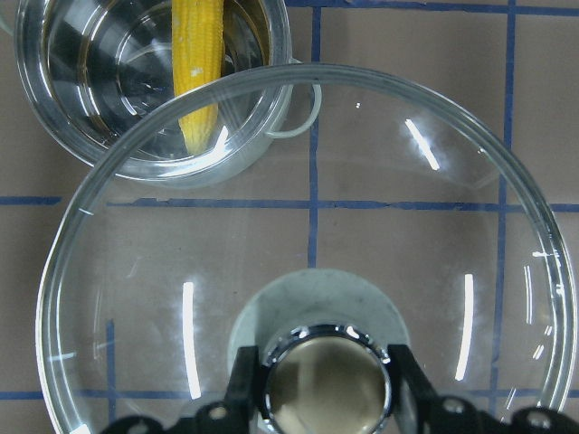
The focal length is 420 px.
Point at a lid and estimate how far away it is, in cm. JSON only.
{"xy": [411, 214], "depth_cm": 51.0}
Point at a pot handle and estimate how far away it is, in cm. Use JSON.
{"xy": [276, 135], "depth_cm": 38.2}
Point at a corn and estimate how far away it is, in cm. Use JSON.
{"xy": [195, 18], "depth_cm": 39.6}
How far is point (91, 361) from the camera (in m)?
0.508
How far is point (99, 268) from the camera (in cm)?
50.3
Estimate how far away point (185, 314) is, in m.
0.509
